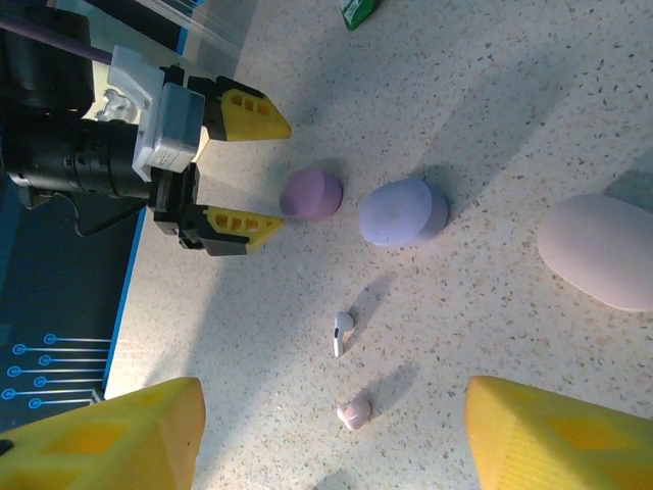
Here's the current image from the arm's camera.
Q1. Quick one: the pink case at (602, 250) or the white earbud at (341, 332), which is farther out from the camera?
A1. the white earbud

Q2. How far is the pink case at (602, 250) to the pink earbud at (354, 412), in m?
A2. 0.175 m

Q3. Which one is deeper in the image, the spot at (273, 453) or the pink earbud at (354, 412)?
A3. the spot at (273, 453)

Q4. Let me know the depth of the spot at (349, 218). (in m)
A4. 0.320 m

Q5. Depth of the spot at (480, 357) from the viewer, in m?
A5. 0.222 m

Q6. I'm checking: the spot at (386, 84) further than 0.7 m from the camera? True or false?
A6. false

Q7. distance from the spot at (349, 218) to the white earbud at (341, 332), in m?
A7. 0.090 m

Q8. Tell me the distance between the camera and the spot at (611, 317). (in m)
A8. 0.182 m

